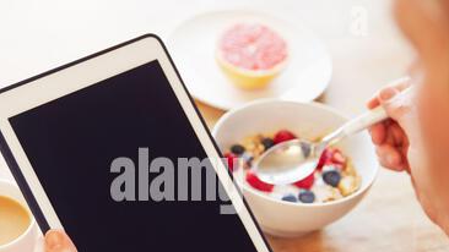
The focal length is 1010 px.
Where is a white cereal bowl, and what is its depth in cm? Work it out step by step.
Position in the image: (303, 129)
Opposite edges: (248, 104), (342, 215)
Size in pixels = √((342 - 248)² + (215 - 104)²) = 145 px
True size ≈ 14.1 cm
Depth = focal length · true size / size in pixels = 1010 · 14.1 / 145 = 98.2 cm
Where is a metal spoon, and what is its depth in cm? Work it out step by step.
Position in the image: (307, 152)
Opposite edges: (258, 176), (384, 111)
Size in pixels = √((384 - 258)² + (176 - 111)²) = 142 px
True size ≈ 13.6 cm
Depth = focal length · true size / size in pixels = 1010 · 13.6 / 142 = 96.7 cm
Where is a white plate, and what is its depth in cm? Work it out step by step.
Position in the image: (220, 87)
Opposite edges: (169, 51), (331, 70)
Size in pixels = √((331 - 169)² + (70 - 51)²) = 163 px
True size ≈ 17.8 cm
Depth = focal length · true size / size in pixels = 1010 · 17.8 / 163 = 110.3 cm
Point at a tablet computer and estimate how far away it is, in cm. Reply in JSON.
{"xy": [136, 193], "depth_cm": 82.8}
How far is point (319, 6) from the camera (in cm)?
120.2
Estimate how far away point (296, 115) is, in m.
0.99
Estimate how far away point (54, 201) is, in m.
0.79
